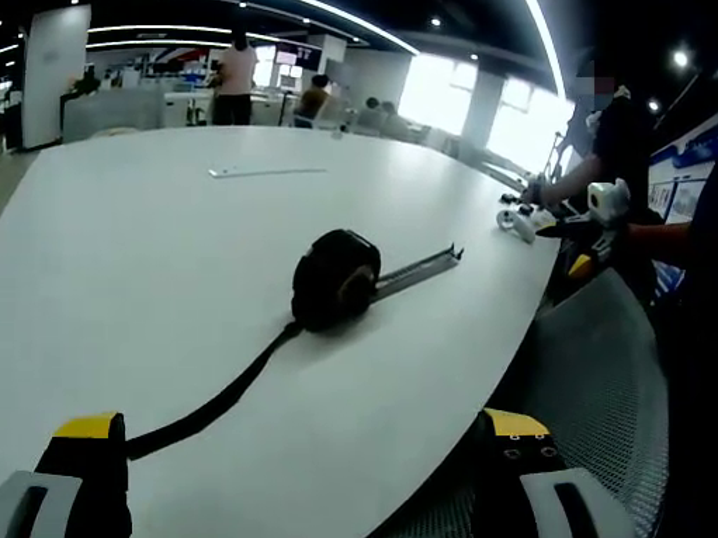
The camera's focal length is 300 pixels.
In this image, the depth of the surface at (347, 21) is roughly 4.4 meters.
In this image, the depth of the surface at (475, 210) is roughly 0.9 meters.
In this image, the depth of the surface at (510, 56) is roughly 3.7 meters.
In this image, the depth of the surface at (453, 313) is roughly 0.4 meters.
